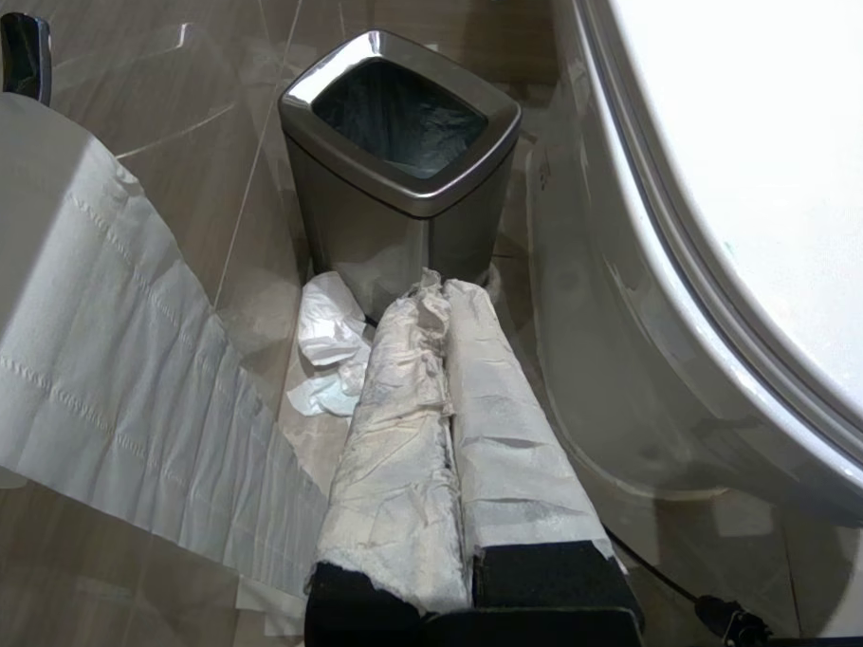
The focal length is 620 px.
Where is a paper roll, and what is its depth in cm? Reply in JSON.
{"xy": [14, 345], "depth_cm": 16.4}
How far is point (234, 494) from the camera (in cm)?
33.2
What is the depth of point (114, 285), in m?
0.202
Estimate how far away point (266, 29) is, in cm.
61.2
